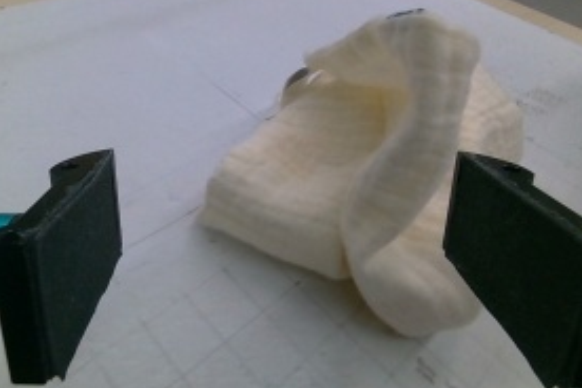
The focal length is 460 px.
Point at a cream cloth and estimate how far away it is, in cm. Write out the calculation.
Position in the image: (330, 190)
Edges: (327, 275), (462, 29)
Size in the image = √((462 − 327)² + (275 − 29)²) = 281 px
Physical size ≈ 10.0 cm
Depth = focal length × physical size ÷ size in the image = 460 × 10.0 ÷ 281 = 16.4 cm
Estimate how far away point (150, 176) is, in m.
0.222
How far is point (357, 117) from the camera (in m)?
0.191
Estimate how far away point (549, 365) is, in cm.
6.9
